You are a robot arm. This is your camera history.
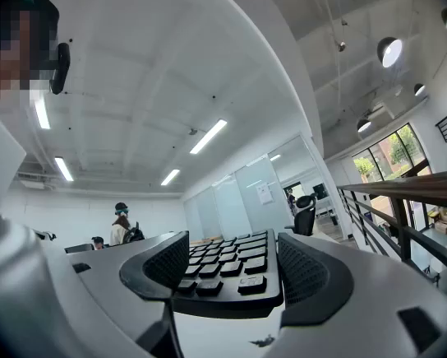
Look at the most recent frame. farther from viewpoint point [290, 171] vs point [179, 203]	point [179, 203]
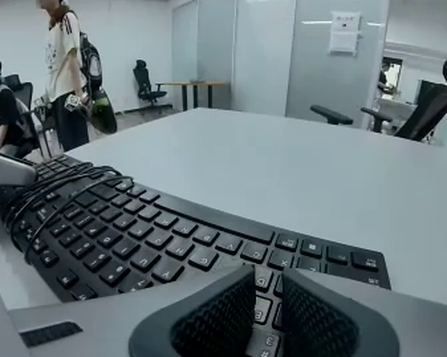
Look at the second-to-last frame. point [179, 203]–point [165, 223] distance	3.3 feet
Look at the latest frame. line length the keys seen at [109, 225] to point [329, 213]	0.7 feet
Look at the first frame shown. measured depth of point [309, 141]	6.7 feet
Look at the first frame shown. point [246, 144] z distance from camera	9.9 feet
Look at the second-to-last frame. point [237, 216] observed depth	10.1 feet
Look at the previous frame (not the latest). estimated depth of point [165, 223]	14.5 feet
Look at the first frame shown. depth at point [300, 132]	7.0 feet
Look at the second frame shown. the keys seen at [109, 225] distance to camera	0.5 feet
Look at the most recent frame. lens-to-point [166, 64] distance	14.4 feet
